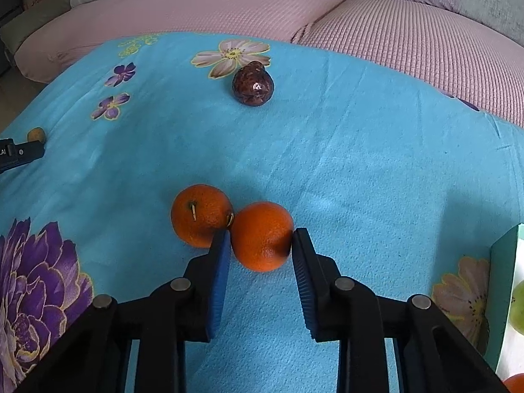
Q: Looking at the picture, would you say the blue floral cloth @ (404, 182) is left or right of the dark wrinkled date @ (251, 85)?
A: Right
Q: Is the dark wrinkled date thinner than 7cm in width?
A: Yes
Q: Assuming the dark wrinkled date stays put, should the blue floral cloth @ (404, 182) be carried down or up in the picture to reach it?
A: Up
